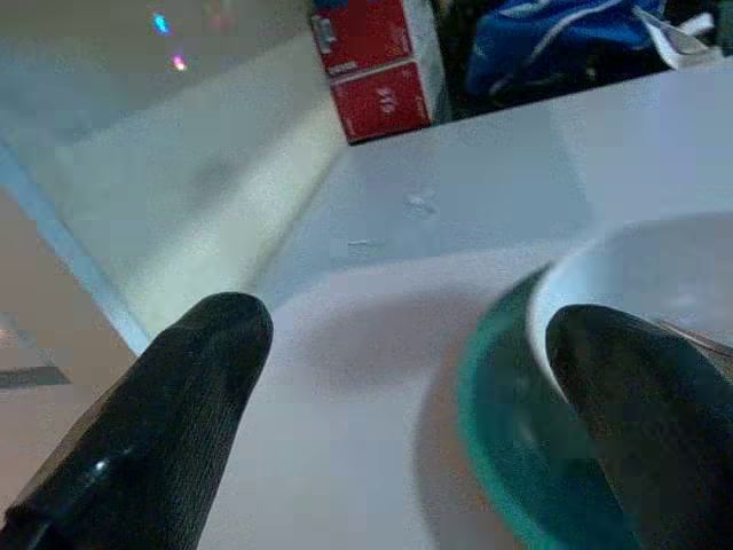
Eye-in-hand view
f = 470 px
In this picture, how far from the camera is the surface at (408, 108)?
74.9 centimeters.
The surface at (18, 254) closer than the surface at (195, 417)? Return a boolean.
False
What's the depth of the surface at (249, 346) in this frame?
9.0 centimeters.
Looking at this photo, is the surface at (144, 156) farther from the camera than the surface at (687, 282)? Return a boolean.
True
